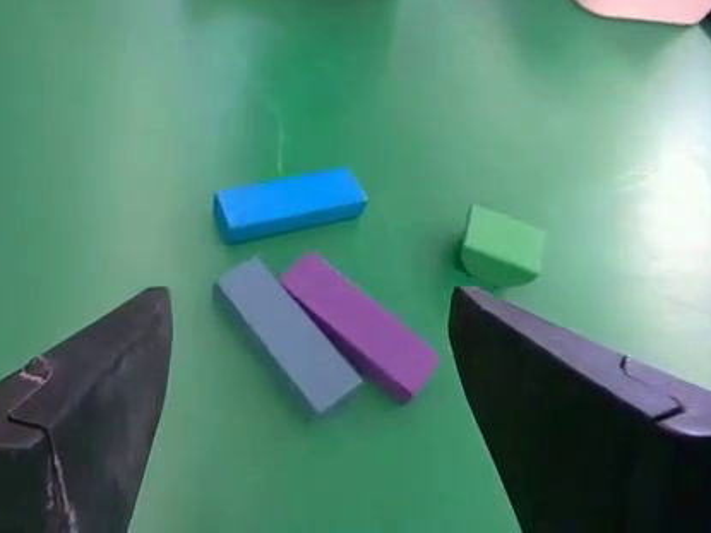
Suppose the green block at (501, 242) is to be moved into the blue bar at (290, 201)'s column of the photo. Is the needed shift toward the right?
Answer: no
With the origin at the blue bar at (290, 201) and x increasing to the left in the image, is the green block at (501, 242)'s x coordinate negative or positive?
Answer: negative
